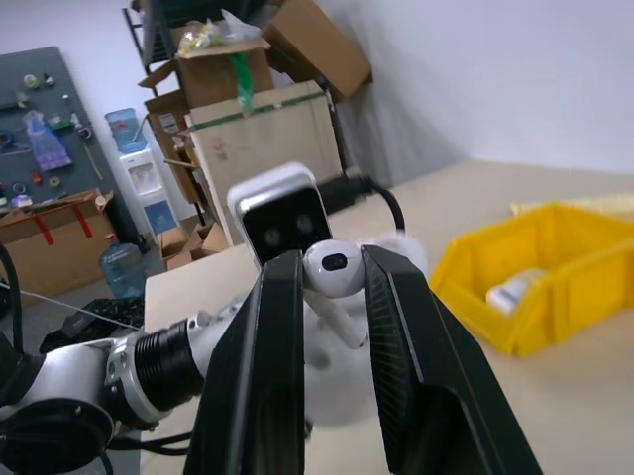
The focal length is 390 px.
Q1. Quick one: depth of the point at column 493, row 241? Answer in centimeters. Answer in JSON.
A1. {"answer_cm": 41.6}

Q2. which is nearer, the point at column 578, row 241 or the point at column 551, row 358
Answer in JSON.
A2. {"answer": "point at column 551, row 358"}

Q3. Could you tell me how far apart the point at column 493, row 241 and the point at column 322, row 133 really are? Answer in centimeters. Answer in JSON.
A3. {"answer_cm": 84.4}

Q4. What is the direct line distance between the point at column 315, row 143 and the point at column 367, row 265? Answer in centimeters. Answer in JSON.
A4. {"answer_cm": 112.8}

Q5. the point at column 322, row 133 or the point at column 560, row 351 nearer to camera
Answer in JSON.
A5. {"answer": "point at column 560, row 351"}

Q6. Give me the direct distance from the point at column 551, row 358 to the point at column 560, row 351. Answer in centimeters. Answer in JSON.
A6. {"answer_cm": 1.2}

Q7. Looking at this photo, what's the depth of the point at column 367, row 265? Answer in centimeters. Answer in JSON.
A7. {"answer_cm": 9.3}

